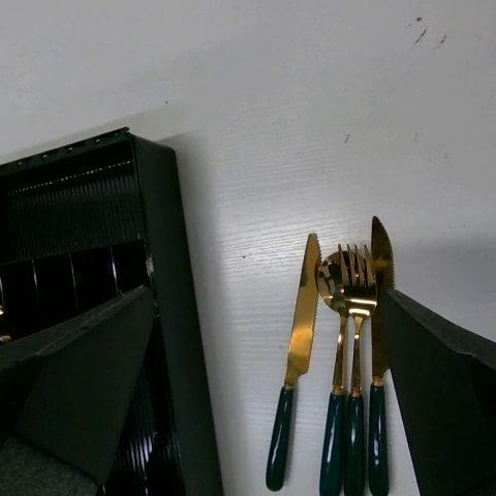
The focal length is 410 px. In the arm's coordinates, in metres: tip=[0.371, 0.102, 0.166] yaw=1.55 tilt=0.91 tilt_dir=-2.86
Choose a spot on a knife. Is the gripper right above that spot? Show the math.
Knife: pixel (300, 345)
Where the gripper would land: (344, 271)
Gap right in the image ≈ -0.036 m
Gap up in the image ≈ -0.058 m
Image right, in the arm's axes = (cos(yaw), sin(yaw)) = (cos(1.55), sin(1.55)) = (0.021, 1.000)
Image up, in the arm's axes = (-sin(yaw), cos(yaw)) = (-1.000, 0.021)
Move = gap right × image right + gap up × image up = -0.036 × (0.021, 1.000) + (-0.058) × (-1.000, 0.021) = (0.057, -0.037) m
Goal = tip + move = (0.371, 0.102) + (0.057, -0.037) = (0.428, 0.065) m
Distance to move = √(0.057² + (-0.037)²) = 0.068 m
Lined up (within 0.02 m)? 0.068 ≥ 0.02, so no
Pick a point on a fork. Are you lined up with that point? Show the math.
Fork: pixel (360, 291)
Where the gripper would land: (344, 271)
Gap right in the image ≈ 0.010 m
Gap up in the image ≈ -0.015 m
Image right, in the arm's axes = (cos(yaw), sin(yaw)) = (cos(1.55), sin(1.55)) = (0.021, 1.000)
Image up, in the arm's axes = (-sin(yaw), cos(yaw)) = (-1.000, 0.021)
Move = gap right × image right + gap up × image up = 0.010 × (0.021, 1.000) + (-0.015) × (-1.000, 0.021) = (0.015, 0.010) m
Goal = tip + move = (0.371, 0.102) + (0.015, 0.010) = (0.386, 0.112) m
Distance to move = √(0.015² + 0.010²) = 0.018 m
Lined up (within 0.02 m)? 0.018 < 0.02, so yes
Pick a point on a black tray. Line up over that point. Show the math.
Black tray: pixel (55, 231)
Where the gripper would land: (344, 271)
Gap right in the image ≈ -0.268 m
Gap up in the image ≈ 0.027 m
Image right, in the arm's axes = (cos(yaw), sin(yaw)) = (cos(1.55), sin(1.55)) = (0.021, 1.000)
Image up, in the arm's axes = (-sin(yaw), cos(yaw)) = (-1.000, 0.021)
Move = gap right × image right + gap up × image up = -0.268 × (0.021, 1.000) + 0.027 × (-1.000, 0.021) = (-0.033, -0.267) m
Goal = tip + move = (0.371, 0.102) + (-0.033, -0.267) = (0.338, -0.165) m
Distance to move = √((-0.033)² + (-0.267)²) = 0.269 m
Lined up to begin with (within 0.02 m)? 0.269 ≥ 0.02, so no
